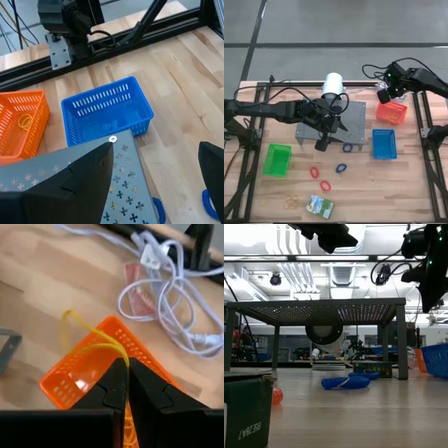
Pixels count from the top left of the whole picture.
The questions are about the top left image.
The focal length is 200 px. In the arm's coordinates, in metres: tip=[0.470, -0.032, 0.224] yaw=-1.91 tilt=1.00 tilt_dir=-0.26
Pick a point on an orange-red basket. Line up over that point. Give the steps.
Orange-red basket: at (4, 127)
Spot straight below the gripper: (167, 222)
Offset right in the picture ≈ -0.333 m
Offset up in the picture ≈ 0.186 m
Picture right, in the arm's axes = (cos(yaw), sin(yaw)) = (cos(-1.91), sin(-1.91)) = (-0.333, -0.943)
Picture up, in the arm's axes = (-sin(yaw), cos(yaw)) = (0.943, -0.333)
Move = offset right · picture right + offset up · picture up = -0.333 · (-0.333, -0.943) + 0.186 · (0.943, -0.333) = (0.286, 0.252) m
New position = tip + move = (0.470, -0.032) + (0.286, 0.252) = (0.756, 0.220) m
Distance to move = √(0.286² + 0.252²) = 0.381 m
Lined up before moving (within 0.02 m)? 0.381 ≥ 0.02, so no
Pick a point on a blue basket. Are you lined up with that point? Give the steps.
Blue basket: at (106, 112)
Spot straight below the gripper: (167, 222)
Offset right in the picture ≈ -0.110 m
Offset up in the picture ≈ 0.210 m
Picture right, in the arm's axes = (cos(yaw), sin(yaw)) = (cos(-1.91), sin(-1.91)) = (-0.333, -0.943)
Picture up, in the arm's axes = (-sin(yaw), cos(yaw)) = (0.943, -0.333)
Move = offset right · picture right + offset up · picture up = -0.110 · (-0.333, -0.943) + 0.210 · (0.943, -0.333) = (0.235, 0.034) m
New position = tip + move = (0.470, -0.032) + (0.235, 0.034) = (0.705, 0.002) m
Distance to move = √(0.235² + 0.034²) = 0.237 m
Lined up (within 0.02 m)? 0.237 ≥ 0.02, so no
